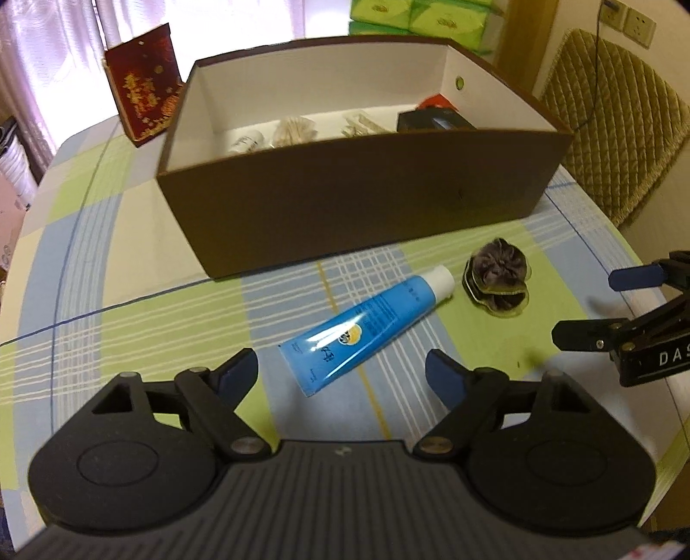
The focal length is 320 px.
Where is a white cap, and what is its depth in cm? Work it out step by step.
Pixel: (442, 282)
Edge pixels: (432, 269), (449, 297)
Span in pixels = sqrt((449 - 432)^2 + (297 - 269)^2) = 33 px
True span: about 2.6 cm
Distance from the camera = focal length * true span / span in pixels = 320 * 2.6 / 33 = 25.2 cm
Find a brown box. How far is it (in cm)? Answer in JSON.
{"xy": [366, 193], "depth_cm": 22.6}
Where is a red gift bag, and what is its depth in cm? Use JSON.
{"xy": [145, 98], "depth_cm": 33.3}
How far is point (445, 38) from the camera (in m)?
0.34
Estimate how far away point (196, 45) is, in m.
0.97
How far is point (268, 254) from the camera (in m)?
0.26
